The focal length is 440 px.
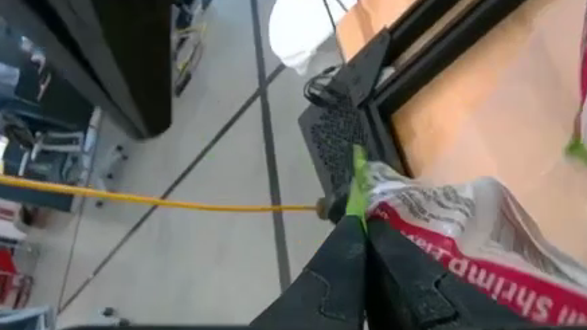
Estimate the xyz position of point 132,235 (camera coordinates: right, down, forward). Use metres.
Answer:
(-1.258, 0.554, 3.523)

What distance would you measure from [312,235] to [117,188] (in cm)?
301.5

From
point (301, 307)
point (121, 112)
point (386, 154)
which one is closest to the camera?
point (301, 307)

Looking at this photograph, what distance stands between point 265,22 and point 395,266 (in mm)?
2973

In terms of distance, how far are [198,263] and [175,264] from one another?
30.7 centimetres

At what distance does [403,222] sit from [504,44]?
0.899 feet

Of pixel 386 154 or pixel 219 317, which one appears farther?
pixel 219 317

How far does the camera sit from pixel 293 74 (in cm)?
234.5

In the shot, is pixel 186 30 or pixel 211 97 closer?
pixel 211 97

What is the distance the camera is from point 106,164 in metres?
4.342

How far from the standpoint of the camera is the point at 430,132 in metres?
0.350

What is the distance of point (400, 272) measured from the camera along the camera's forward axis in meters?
0.073

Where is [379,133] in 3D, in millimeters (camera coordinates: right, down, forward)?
(76, -28, 379)

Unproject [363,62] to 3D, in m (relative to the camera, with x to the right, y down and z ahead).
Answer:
(0.068, -0.100, 0.419)

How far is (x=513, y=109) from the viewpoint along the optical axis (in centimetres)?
29.5

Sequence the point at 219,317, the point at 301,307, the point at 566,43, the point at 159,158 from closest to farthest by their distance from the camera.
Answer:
the point at 301,307 → the point at 566,43 → the point at 219,317 → the point at 159,158

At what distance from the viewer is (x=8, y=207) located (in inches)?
214.93

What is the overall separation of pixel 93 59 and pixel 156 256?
3.075 m

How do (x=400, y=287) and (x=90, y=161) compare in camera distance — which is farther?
(x=90, y=161)

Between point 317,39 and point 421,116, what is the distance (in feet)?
2.535

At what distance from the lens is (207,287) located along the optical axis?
2.318m

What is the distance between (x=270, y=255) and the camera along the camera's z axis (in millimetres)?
1954

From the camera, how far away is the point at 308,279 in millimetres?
71
